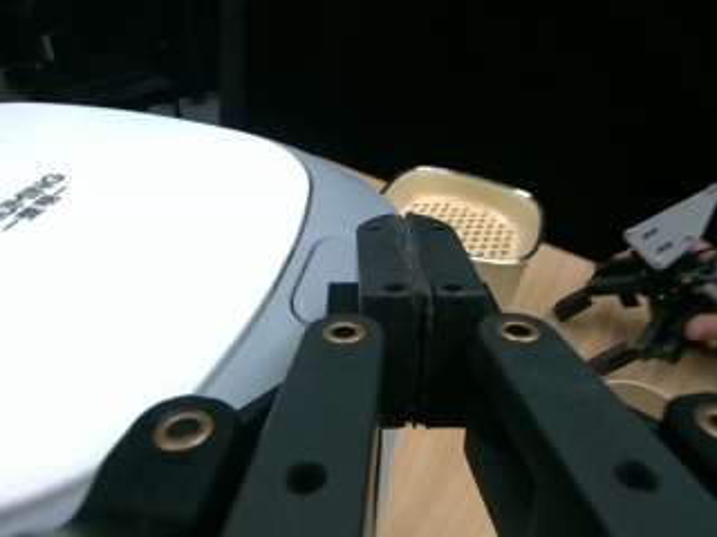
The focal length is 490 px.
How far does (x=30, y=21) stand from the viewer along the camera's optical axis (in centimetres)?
141.9

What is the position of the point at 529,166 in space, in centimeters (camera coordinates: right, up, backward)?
(37.1, 22.0, -104.2)

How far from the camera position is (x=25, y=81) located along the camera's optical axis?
1.55 metres

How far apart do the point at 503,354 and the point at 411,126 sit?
4.017 ft

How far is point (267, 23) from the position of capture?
140.5cm

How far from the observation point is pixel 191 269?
12.9cm

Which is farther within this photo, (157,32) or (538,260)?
(157,32)

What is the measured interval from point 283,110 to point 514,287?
1270mm

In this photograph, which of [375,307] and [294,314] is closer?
[375,307]

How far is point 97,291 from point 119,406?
42 millimetres

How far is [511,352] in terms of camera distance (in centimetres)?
7.3

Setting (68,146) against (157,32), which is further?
(157,32)

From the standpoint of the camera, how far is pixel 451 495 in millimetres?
350

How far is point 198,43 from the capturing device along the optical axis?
240.3 cm

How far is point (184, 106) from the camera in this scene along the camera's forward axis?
2.43 metres

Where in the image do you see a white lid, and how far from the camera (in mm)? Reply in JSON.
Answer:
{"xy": [61, 291], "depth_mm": 119}

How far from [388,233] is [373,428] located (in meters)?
0.07

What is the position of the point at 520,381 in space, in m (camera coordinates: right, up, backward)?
(0.022, -0.016, -0.067)
